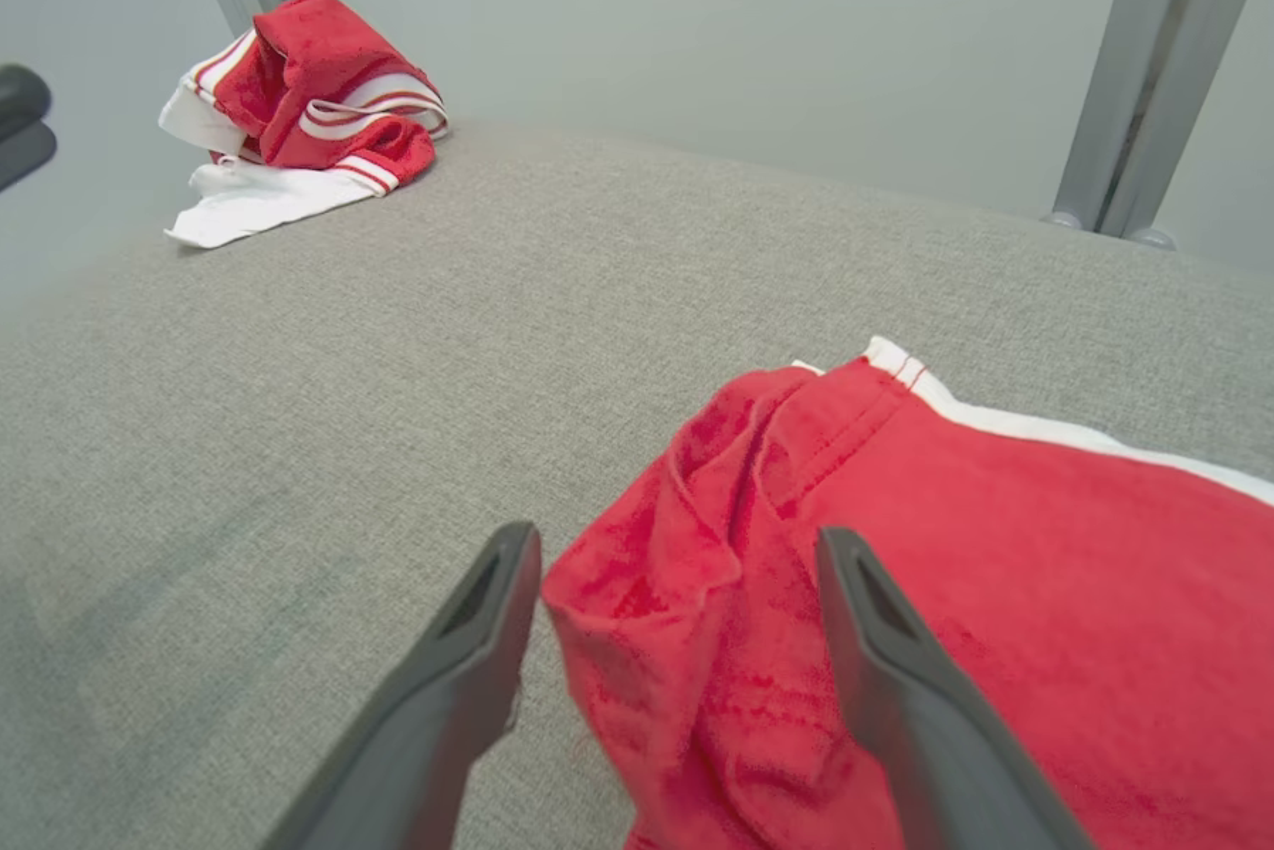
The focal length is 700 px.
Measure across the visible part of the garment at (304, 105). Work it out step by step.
True span ≈ 15.2 cm
Edge pixels: (187, 141), (421, 71)
Span in the image = √((421 − 187)² + (141 − 71)²) = 244 px
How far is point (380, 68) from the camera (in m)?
0.42
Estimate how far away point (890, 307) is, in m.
0.28
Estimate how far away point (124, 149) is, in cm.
79.1
